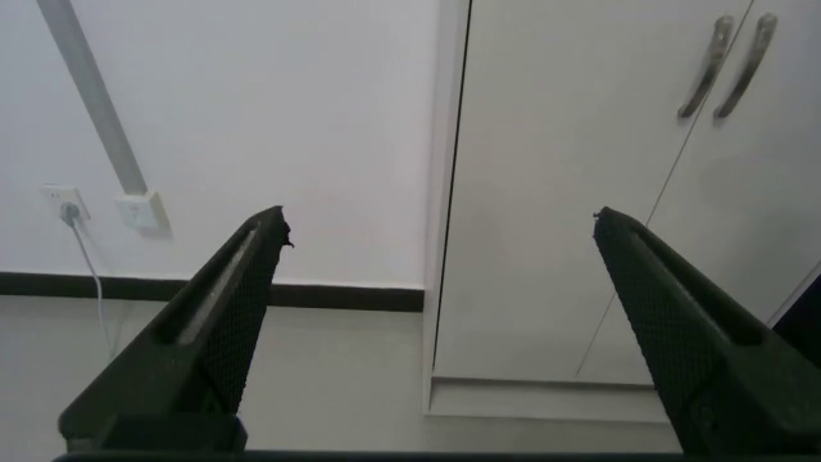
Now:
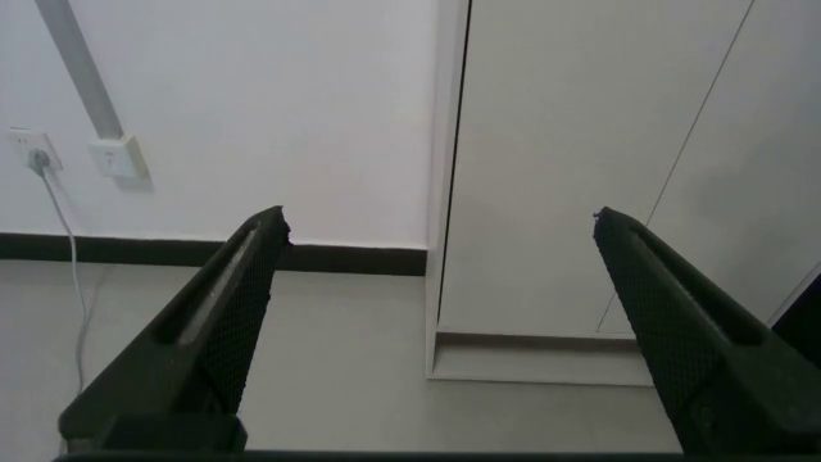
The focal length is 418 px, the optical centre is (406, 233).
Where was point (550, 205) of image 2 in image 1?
[531, 283]
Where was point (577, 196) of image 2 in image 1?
[554, 277]
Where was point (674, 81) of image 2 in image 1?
[634, 194]
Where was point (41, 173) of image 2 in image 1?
[71, 224]
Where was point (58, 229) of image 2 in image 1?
[84, 270]
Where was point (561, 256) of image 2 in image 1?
[541, 320]
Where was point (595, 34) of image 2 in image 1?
[568, 161]
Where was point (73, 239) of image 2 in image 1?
[98, 279]
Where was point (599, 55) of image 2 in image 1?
[571, 176]
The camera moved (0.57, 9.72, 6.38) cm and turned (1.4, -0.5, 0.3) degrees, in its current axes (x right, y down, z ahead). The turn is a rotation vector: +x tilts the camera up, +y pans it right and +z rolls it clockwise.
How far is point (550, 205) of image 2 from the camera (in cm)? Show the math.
Match in image 1: (531, 283)
Lens distortion: small
Without the rotation = (531, 283) rotated by (-1.4, 0.5, -0.3) degrees = (536, 293)
Disparity in y = 293 - 205 = 88 px
Pixels from centre = 293 - 233 = 60 px
Depth = (focal length · move down - pixels from centre · move ahead) / disparity = (418 · 9.72 - 60 · 6.38) / 88 = (4062.96 - 382.8) / 88 = 3680.16 / 88 = 41.8 cm
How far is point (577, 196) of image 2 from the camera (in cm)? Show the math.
Match in image 1: (554, 277)
Lens distortion: small
Without the rotation = (554, 277) rotated by (-1.4, 0.5, -0.3) degrees = (559, 287)
Disparity in y = 287 - 196 = 91 px
Pixels from centre = 287 - 233 = 54 px
Depth = (focal length · move down - pixels from centre · move ahead) / disparity = (418 · 9.72 - 54 · 6.38) / 91 = (4062.96 - 344.52) / 91 = 3718.44 / 91 = 40.9 cm
